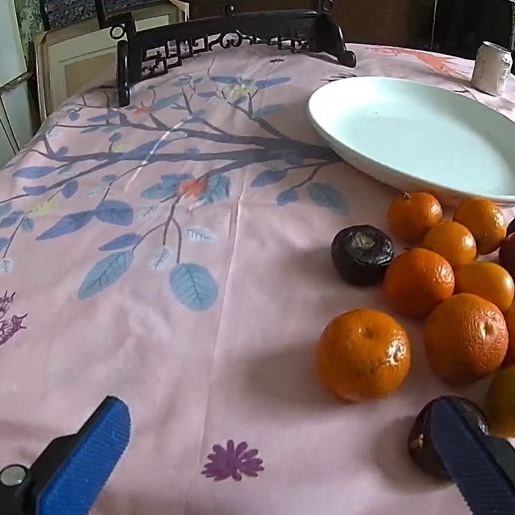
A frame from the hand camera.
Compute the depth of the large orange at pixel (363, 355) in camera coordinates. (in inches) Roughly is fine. 6
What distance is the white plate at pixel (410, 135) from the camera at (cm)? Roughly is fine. 34
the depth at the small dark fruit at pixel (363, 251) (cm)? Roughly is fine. 21
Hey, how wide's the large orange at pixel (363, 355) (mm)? 43
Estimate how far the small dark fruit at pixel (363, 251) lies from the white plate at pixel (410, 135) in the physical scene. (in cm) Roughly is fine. 21
